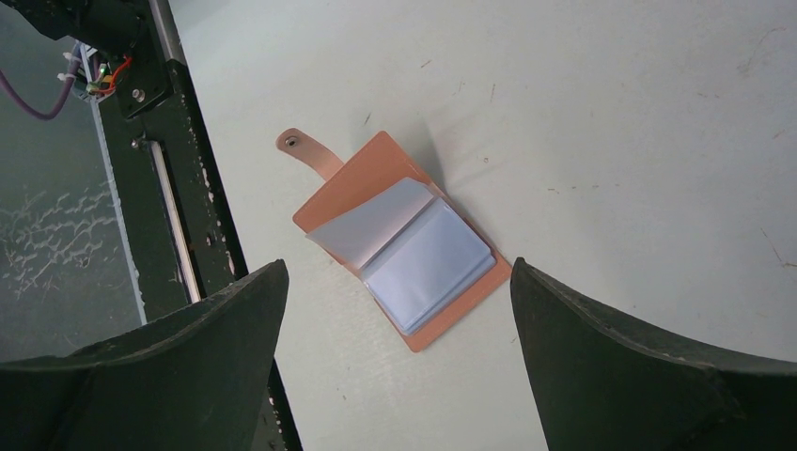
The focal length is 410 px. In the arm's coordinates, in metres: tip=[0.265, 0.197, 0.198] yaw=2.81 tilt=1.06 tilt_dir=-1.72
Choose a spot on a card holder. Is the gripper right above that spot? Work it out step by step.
Card holder: pixel (380, 218)
Spot straight below the gripper: (468, 277)
Error right in the picture ~ -0.070 m
Error up in the picture ~ 0.048 m
Picture right, in the arm's axes = (cos(yaw), sin(yaw)) = (cos(2.81), sin(2.81)) = (-0.946, 0.326)
Picture up, in the arm's axes = (-sin(yaw), cos(yaw)) = (-0.326, -0.946)
Move = error right * picture right + error up * picture up = -0.070 * (-0.946, 0.326) + 0.048 * (-0.326, -0.946) = (0.051, -0.068) m
Goal = tip + move = (0.265, 0.197) + (0.051, -0.068) = (0.316, 0.129) m
Distance to move = sqrt(0.051**2 + (-0.068)**2) = 0.085 m
Lined up (within 0.02 m)? 0.085 >= 0.02, so no
